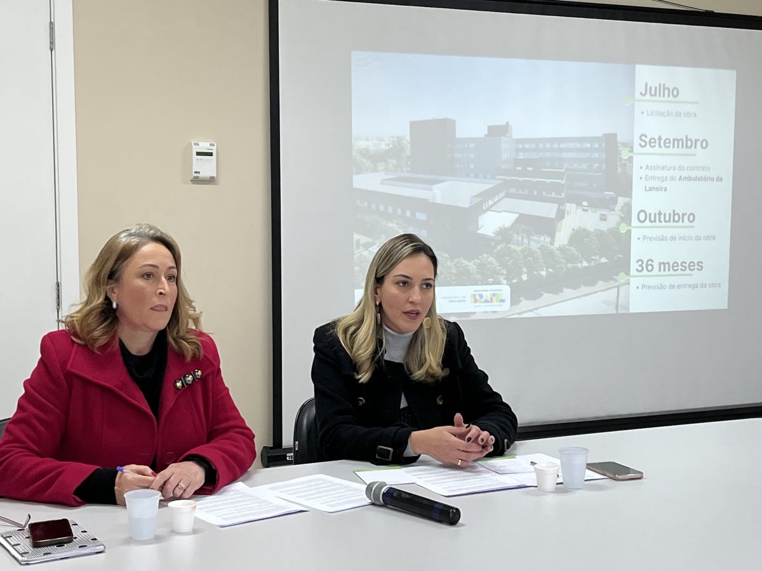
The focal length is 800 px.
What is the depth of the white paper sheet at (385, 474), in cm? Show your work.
Edge pixels: (357, 476), (410, 475)
Real span across the line of sight: about 12.9 cm
Span in the image = sqrt((410 - 357)^2 + (476 - 475)^2) = 53 px
Distance from the camera = focal length * real span / span in the image = 800 * 12.9 / 53 = 194.7 cm
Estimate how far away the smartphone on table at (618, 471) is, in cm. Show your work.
Edge pixels: (591, 462), (638, 479)
Real span across the line of sight: about 12.6 cm
Span in the image = sqrt((638 - 591)^2 + (479 - 462)^2) = 50 px
Distance from the camera = focal length * real span / span in the image = 800 * 12.6 / 50 = 201.6 cm
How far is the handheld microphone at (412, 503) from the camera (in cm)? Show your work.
Edge pixels: (365, 489), (460, 516)
Real span across the line of sight: about 20.5 cm
Span in the image = sqrt((460 - 365)^2 + (516 - 489)^2) = 99 px
Distance from the camera = focal length * real span / span in the image = 800 * 20.5 / 99 = 165.7 cm
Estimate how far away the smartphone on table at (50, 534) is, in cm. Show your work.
Edge pixels: (29, 535), (72, 530)
Real span across the line of sight: about 8.1 cm
Span in the image = sqrt((72 - 29)^2 + (535 - 530)^2) = 43 px
Distance from the camera = focal length * real span / span in the image = 800 * 8.1 / 43 = 150.7 cm
